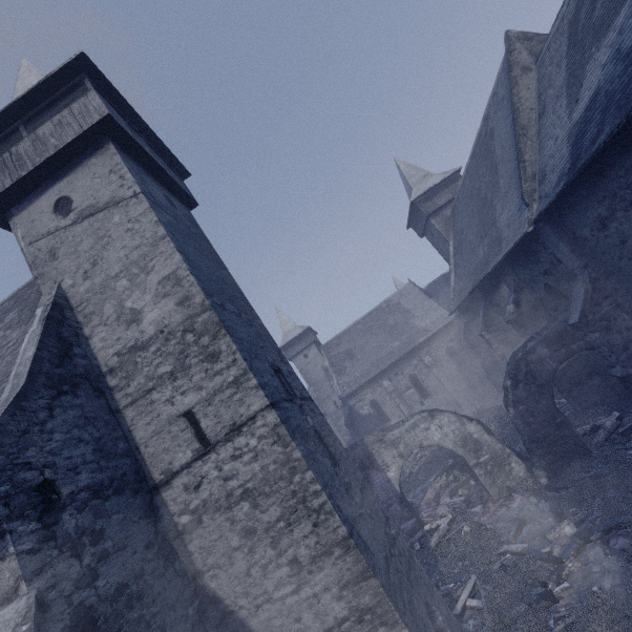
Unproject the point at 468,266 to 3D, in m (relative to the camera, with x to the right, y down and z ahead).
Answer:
(8.95, -2.91, 19.55)

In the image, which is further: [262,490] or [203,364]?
[203,364]

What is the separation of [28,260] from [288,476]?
24.1 ft

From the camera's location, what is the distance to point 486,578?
8.86 meters

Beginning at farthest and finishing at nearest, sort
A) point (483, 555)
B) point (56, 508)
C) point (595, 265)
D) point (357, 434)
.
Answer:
point (357, 434) > point (595, 265) > point (483, 555) > point (56, 508)

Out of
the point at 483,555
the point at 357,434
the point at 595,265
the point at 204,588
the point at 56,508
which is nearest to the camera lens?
the point at 56,508

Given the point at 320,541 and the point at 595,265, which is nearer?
the point at 320,541

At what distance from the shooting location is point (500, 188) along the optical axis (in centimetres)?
1407

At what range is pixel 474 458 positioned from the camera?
12471mm

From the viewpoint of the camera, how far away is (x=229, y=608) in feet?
17.6

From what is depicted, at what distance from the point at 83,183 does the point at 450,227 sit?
23.0 metres

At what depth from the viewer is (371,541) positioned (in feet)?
19.4

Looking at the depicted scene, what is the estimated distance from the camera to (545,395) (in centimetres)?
1123

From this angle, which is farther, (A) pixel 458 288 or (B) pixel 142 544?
(A) pixel 458 288

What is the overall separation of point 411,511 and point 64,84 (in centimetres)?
1678

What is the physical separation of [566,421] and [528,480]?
2.44 m

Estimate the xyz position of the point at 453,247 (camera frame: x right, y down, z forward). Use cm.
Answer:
(992, -496, 2418)

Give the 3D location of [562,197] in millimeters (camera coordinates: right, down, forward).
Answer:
(7413, -3549, 10036)

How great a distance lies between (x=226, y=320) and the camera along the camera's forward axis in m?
6.75

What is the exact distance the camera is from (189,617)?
4.94 m

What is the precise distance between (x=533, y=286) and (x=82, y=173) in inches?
609

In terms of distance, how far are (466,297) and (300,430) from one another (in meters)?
15.9

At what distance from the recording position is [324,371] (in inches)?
1400
